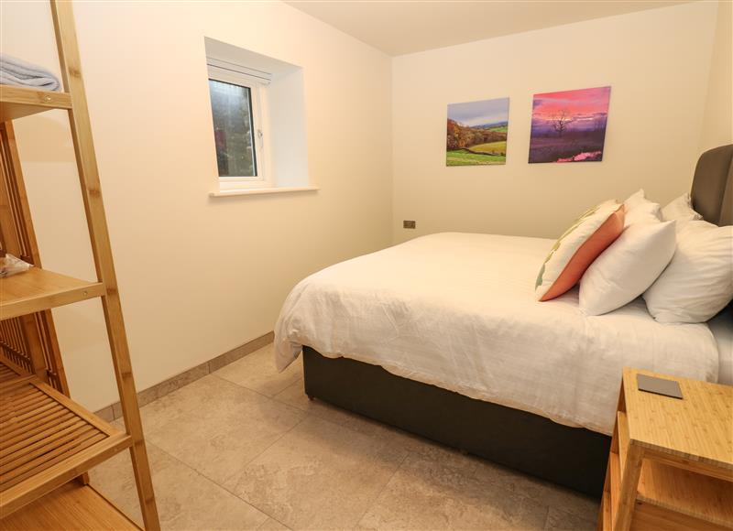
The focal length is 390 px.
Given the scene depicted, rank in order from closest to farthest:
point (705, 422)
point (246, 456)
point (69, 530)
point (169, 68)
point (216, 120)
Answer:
point (705, 422) → point (69, 530) → point (246, 456) → point (169, 68) → point (216, 120)

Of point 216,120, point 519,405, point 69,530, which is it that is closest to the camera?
point 69,530

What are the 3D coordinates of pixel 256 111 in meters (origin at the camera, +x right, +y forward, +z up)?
(-0.84, 2.93, 1.17)

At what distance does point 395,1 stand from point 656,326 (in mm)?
2523

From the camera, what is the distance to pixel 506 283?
5.62 feet

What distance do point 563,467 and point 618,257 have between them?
30.3 inches

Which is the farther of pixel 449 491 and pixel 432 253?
pixel 432 253

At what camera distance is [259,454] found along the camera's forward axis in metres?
1.67

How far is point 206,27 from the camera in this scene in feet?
6.94

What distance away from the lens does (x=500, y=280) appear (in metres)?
1.76

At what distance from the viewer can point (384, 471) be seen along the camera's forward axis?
1569 mm

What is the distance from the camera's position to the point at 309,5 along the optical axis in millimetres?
2621

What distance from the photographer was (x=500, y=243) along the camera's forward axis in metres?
2.68

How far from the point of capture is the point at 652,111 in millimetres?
2873

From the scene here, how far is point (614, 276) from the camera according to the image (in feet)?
4.25

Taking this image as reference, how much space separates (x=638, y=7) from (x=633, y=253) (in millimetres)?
2533

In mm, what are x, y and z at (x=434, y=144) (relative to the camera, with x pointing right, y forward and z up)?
(662, 3748, 1177)

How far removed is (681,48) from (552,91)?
0.83m

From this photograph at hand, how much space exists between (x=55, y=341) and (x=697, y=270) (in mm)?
1993

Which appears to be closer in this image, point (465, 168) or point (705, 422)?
point (705, 422)

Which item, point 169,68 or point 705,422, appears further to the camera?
point 169,68

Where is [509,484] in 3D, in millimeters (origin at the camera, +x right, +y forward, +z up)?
(552, 1487, -844)

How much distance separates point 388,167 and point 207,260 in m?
2.27
